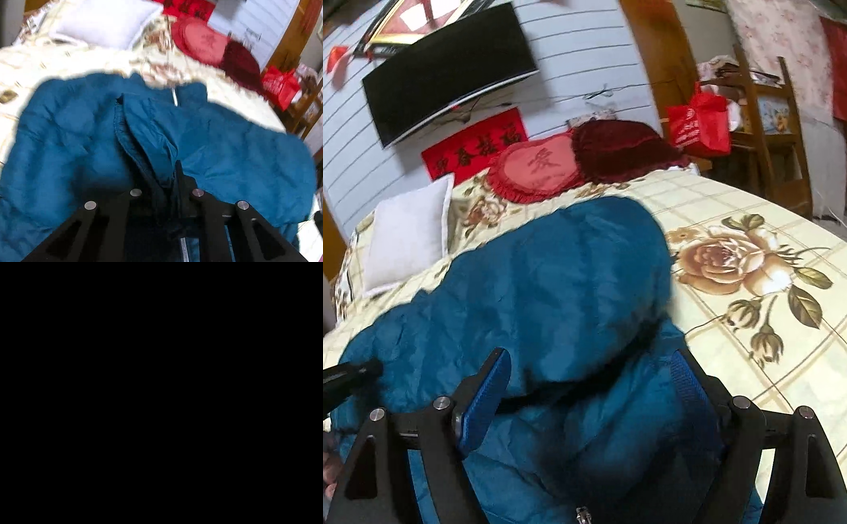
The estimated depth of the large teal padded jacket at <215, 141> from the camera is 22 cm.
Looking through the camera, pixel <110, 79> is about 24 cm away.
The straight-line distance between the large teal padded jacket at <215, 141> and pixel <238, 178> is 7 cm.
